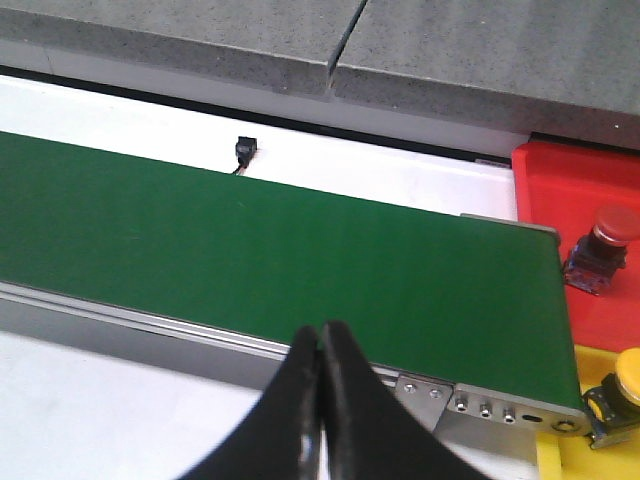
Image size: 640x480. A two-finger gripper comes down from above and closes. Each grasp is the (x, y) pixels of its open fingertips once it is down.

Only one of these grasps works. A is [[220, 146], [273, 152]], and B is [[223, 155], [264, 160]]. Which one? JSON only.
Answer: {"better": "A", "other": "blocked"}

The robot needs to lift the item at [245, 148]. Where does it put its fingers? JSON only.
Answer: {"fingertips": [[223, 139], [264, 165]]}

